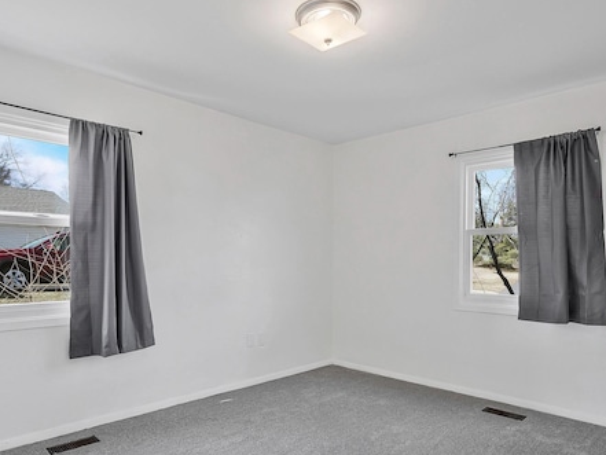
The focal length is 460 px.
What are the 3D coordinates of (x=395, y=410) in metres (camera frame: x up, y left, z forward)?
(-1.40, -0.70, 3.52)

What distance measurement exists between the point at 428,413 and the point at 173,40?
3.11 metres

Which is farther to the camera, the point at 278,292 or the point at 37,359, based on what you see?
the point at 278,292

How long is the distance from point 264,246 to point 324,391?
1436 millimetres

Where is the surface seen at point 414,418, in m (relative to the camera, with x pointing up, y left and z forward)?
(-1.39, -0.81, 3.35)

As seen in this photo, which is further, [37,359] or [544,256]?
[544,256]

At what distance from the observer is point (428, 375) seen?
4.26 metres

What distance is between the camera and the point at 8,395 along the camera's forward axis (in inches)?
107

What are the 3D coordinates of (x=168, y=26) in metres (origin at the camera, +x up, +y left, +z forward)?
(1.11, 0.75, 2.59)

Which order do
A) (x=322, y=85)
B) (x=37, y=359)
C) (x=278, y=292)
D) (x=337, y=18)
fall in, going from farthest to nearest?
(x=278, y=292) → (x=322, y=85) → (x=37, y=359) → (x=337, y=18)

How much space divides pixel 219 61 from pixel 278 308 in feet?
7.95

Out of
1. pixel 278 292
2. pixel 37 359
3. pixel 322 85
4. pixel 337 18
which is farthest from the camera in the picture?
pixel 278 292

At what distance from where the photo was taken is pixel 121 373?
3286 millimetres

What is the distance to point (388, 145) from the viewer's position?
4694 millimetres

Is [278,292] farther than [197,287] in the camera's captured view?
Yes

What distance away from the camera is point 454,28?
8.67ft

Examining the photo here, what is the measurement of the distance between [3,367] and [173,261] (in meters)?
1.36

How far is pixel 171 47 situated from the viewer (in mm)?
2834

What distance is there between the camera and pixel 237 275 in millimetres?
4164

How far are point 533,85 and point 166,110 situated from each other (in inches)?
109

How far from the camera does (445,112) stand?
4069 mm

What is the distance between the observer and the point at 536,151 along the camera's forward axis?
3.65 metres

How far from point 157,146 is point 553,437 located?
347 cm
